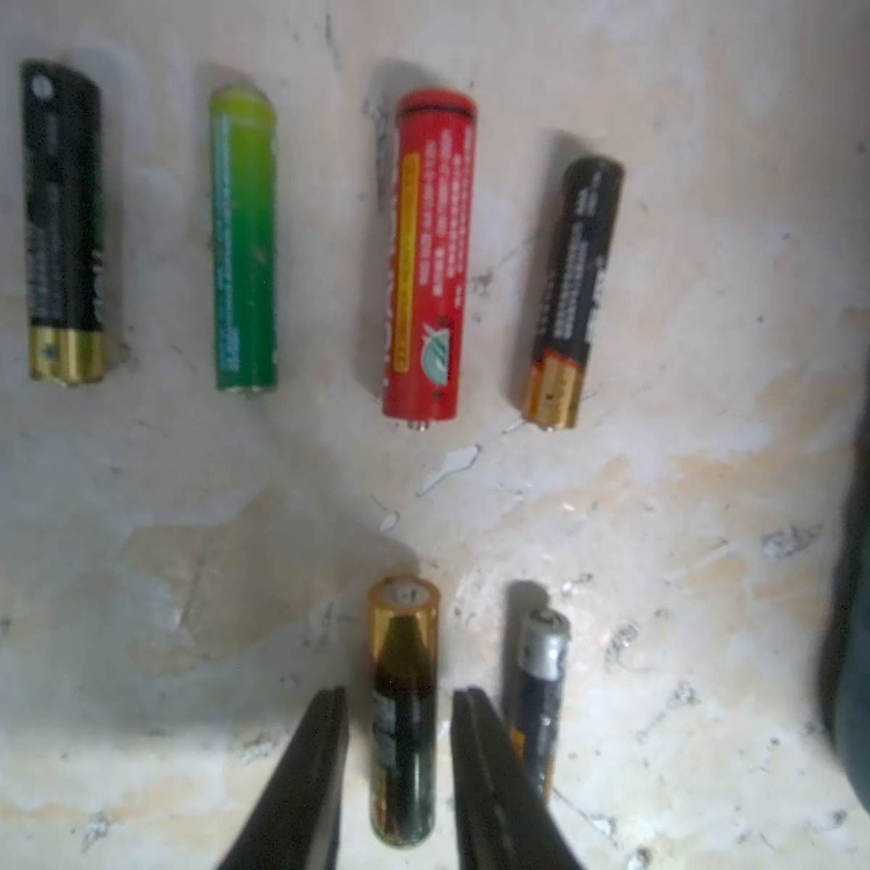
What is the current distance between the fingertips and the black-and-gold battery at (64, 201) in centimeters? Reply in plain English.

Straight-line range from the fingertips to the black-and-gold battery at (64, 201): 10.1 centimeters.

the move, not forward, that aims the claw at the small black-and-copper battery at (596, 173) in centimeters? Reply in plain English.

To center the small black-and-copper battery at (596, 173) on the tool axis, the gripper moves 3.0 centimeters right and 8.8 centimeters up.

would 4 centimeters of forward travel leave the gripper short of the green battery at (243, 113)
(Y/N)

N

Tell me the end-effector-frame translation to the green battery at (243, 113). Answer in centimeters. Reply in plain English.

Measured from the fingertips in the gripper frame, the green battery at (243, 113) lies 2.5 centimeters left, 9.5 centimeters up and 2.3 centimeters forward.

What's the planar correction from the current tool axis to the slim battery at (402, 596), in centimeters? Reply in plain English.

The alignment correction needed for the slim battery at (402, 596) in the gripper's frame is 0.2 centimeters left and 2.1 centimeters up.

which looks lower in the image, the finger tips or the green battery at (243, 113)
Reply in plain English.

In the image, the finger tips appear lower than the green battery at (243, 113).

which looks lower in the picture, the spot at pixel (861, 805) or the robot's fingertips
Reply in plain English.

The spot at pixel (861, 805) is lower in the picture.

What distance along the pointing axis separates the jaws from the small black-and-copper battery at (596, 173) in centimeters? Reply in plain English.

The fingertips would draw even with the small black-and-copper battery at (596, 173) after a forward move of 2.8 centimeters.

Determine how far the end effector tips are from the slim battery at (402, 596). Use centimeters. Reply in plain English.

The separation between the fingertips and the slim battery at (402, 596) measures 2.2 centimeters.

